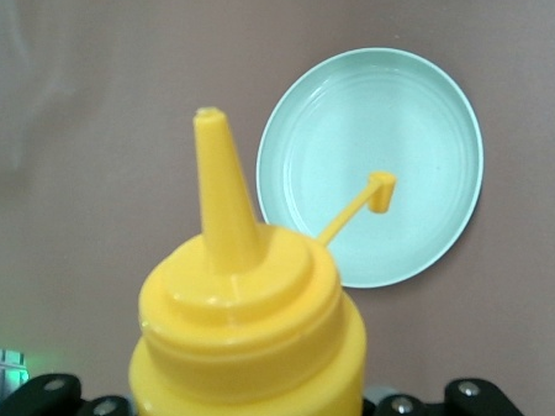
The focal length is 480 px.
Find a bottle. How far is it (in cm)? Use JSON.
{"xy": [243, 373], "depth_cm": 8.3}
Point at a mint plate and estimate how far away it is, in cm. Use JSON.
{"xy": [410, 136], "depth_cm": 39.9}
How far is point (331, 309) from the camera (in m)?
0.09
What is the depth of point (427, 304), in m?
0.38
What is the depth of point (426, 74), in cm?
38.5
